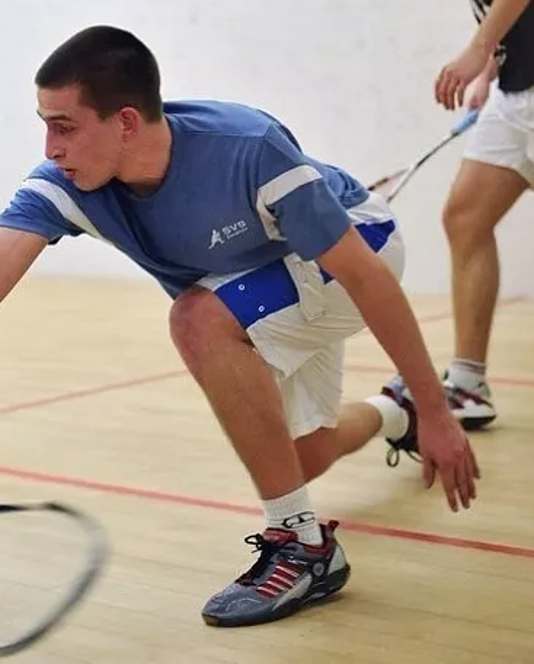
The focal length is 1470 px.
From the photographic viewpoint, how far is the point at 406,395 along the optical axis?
2371 millimetres

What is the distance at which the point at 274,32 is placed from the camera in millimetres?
5041

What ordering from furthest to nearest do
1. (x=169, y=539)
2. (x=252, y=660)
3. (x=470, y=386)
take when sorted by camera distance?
(x=470, y=386), (x=169, y=539), (x=252, y=660)

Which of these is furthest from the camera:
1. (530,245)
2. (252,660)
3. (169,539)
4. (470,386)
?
(530,245)

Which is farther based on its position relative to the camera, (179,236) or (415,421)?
(415,421)

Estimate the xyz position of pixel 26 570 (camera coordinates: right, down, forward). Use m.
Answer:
(-0.32, 0.31, 1.96)

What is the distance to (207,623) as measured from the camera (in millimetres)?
1703

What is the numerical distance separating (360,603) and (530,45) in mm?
1310

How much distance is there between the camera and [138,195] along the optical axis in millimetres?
1703

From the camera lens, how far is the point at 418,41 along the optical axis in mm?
4719

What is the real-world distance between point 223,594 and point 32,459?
0.97m

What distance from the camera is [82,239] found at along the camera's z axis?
572 cm

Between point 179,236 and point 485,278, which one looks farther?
point 485,278

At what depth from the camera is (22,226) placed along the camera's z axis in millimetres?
1639

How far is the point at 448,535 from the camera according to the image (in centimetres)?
203

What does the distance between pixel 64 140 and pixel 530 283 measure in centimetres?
316

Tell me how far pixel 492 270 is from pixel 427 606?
1119 mm

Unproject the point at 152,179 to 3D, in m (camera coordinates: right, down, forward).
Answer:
(-0.13, -0.17, 1.68)

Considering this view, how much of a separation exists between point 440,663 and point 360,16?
356 centimetres

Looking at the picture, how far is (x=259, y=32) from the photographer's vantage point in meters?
5.08

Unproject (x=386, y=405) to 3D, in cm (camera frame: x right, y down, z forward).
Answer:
(19, 11, 232)

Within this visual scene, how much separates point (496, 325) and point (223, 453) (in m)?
1.59

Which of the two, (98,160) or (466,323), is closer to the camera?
(98,160)
